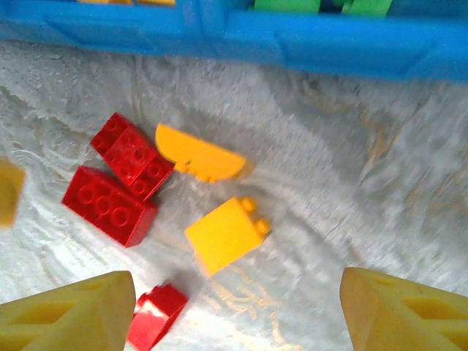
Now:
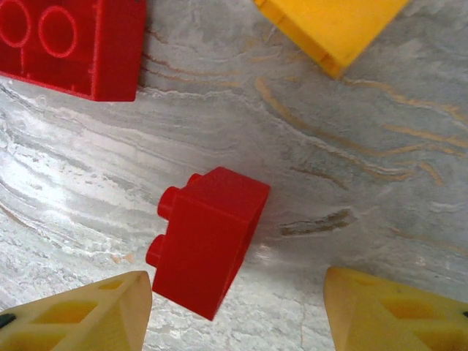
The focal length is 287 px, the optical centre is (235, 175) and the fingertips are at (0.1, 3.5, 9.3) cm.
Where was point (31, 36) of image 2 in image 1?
[108, 213]
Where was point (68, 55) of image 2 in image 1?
[121, 226]
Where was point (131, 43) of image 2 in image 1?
[148, 223]
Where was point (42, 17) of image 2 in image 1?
[116, 208]
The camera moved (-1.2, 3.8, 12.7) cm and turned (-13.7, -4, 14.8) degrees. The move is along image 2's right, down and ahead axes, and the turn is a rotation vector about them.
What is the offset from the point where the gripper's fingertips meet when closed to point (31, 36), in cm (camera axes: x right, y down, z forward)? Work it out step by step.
Same point in image 1: (108, 213)
Lens distortion: small
With the camera's turn undone = (108, 213) rotated by (13.7, 4, -14.8) degrees = (137, 172)
Shift in y = 172 - 36 = 136 px
Pixels from centre = 172 - 175 = -3 px
Depth = (focal length · move down - pixels from centre · move ahead) / shift = (287 · 3.8 - (-3) · 12.7) / 136 = (1090.6 - (-38.1)) / 136 = 1128.7 / 136 = 8.3 cm
Right of the camera = (x - centre x) · depth / focal length = (31 - 235) · 8.3 / 287 = -5.9 cm
Down from the camera = (y - centre y) · depth / focal length = (36 - 175) · 8.3 / 287 = -4.0 cm
From the fingertips = (right, down, depth) - fingertips = (-5.9, -4.0, 8.3) - (0.1, 3.5, 9.3) = (-6.0, -7.5, -1.0) cm
Would closing now pinch that exact spot? no
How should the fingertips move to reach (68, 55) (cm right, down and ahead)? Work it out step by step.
Same point in image 1: (121, 226)
Lens distortion: small
With the camera's turn undone = (121, 226) rotated by (13.7, 4, -14.8) degrees = (153, 181)
Shift in y = 181 - 55 = 126 px
Pixels from centre = 181 - 175 = 6 px
Depth = (focal length · move down - pixels from centre · move ahead) / shift = (287 · 3.8 - 6 · 12.7) / 126 = (1090.6 - 76.2) / 126 = 1014.4 / 126 = 8.1 cm
Right of the camera = (x - centre x) · depth / focal length = (68 - 235) · 8.1 / 287 = -4.7 cm
Down from the camera = (y - centre y) · depth / focal length = (55 - 175) · 8.1 / 287 = -3.4 cm
From the fingertips = (right, down, depth) - fingertips = (-4.7, -3.4, 8.1) - (0.1, 3.5, 9.3) = (-4.8, -6.9, -1.2) cm
Would closing now pinch that exact spot? no
